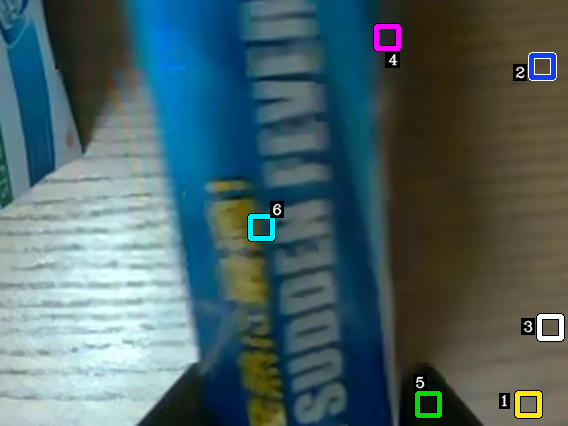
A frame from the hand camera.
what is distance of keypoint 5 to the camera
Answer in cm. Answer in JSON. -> {"value_cm": 8.0}
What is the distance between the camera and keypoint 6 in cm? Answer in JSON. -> {"value_cm": 7.4}
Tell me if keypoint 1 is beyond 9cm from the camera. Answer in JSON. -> {"value": true}
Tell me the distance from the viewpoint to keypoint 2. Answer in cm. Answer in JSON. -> {"value_cm": 15.9}
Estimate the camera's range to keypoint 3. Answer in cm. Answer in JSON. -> {"value_cm": 18.3}
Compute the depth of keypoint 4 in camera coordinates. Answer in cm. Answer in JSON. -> {"value_cm": 16.1}
